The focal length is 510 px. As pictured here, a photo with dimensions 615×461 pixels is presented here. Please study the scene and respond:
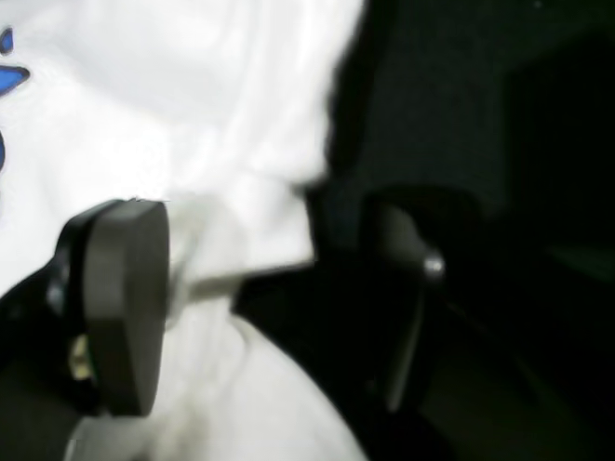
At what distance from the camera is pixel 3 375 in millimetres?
62

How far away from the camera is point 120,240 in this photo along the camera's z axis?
0.243ft

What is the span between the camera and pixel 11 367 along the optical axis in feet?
0.209

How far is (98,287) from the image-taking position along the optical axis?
2.84 inches
